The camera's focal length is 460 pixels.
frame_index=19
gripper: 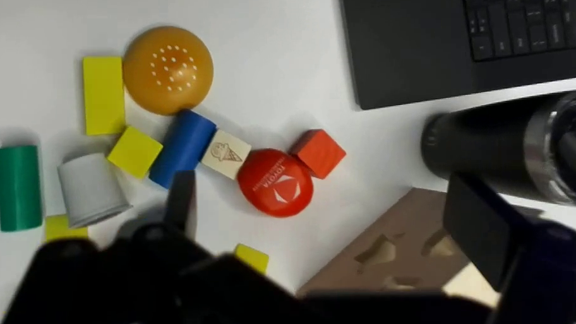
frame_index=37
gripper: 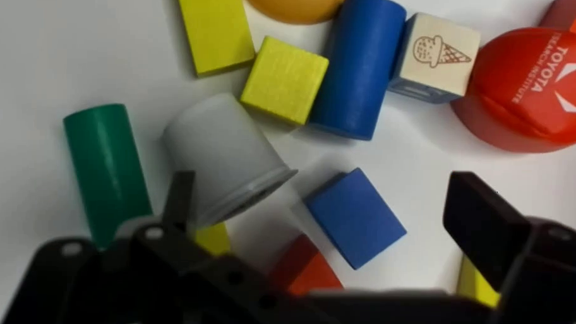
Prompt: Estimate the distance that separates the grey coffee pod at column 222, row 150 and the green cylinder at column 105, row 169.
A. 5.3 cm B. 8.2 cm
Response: A

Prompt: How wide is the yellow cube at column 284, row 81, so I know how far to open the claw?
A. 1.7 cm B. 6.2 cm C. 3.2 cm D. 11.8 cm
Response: C

